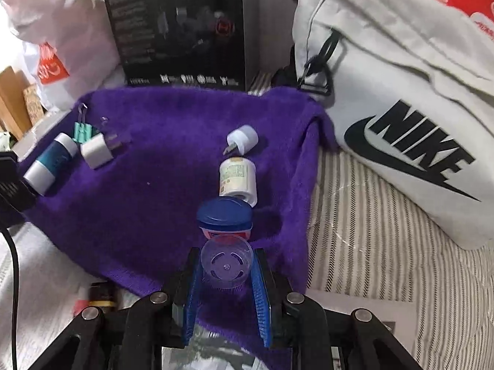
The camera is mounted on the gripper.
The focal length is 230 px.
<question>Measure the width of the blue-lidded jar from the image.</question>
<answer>2.4 cm</answer>
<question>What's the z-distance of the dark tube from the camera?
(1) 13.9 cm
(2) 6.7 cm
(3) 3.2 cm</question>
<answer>(1)</answer>
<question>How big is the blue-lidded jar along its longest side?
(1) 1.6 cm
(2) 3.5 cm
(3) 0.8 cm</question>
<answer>(2)</answer>
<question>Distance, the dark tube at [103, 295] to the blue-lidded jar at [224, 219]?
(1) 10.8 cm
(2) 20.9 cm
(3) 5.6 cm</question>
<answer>(1)</answer>
